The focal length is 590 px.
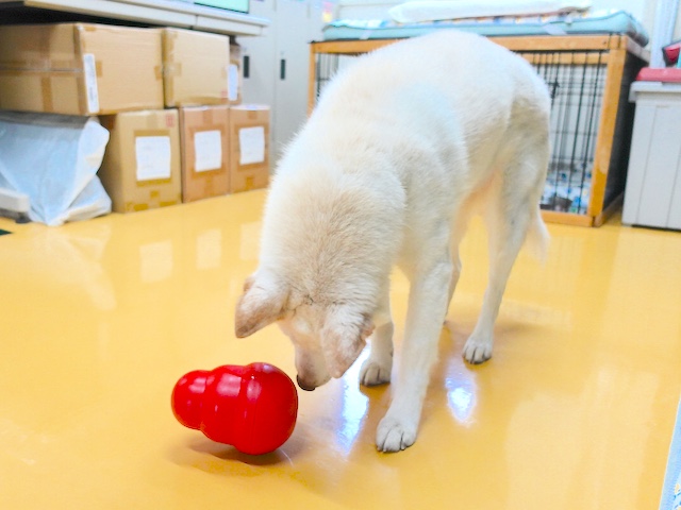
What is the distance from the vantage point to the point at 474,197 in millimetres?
1701

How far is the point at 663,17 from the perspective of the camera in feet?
12.7

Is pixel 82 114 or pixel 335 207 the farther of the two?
pixel 82 114

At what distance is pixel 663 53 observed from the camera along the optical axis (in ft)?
11.9

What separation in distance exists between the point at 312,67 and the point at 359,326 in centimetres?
311

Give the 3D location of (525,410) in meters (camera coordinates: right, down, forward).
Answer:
(0.44, 0.37, 1.41)

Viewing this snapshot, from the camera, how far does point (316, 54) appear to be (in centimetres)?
385

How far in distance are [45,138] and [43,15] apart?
0.74 m

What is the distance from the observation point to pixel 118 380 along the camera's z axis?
57.2 inches

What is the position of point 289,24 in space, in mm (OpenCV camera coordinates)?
(-388, -1767, 4520)

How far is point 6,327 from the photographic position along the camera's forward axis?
1697mm

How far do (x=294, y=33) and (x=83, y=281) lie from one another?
10.2 ft

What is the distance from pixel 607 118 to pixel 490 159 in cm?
197

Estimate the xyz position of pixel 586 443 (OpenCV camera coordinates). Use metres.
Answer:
(0.53, 0.41, 1.28)

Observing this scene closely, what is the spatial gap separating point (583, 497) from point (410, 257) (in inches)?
22.0

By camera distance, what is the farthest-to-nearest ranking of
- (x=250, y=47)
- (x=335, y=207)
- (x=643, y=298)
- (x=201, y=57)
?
(x=250, y=47) → (x=201, y=57) → (x=643, y=298) → (x=335, y=207)

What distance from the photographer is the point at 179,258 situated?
7.93 ft

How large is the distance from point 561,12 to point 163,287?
2.61 m

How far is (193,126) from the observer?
3.37 meters

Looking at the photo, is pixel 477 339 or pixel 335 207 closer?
pixel 335 207

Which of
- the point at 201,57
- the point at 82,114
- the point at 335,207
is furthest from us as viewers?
the point at 201,57

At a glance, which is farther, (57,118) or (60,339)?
(57,118)

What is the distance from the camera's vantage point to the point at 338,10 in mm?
5051
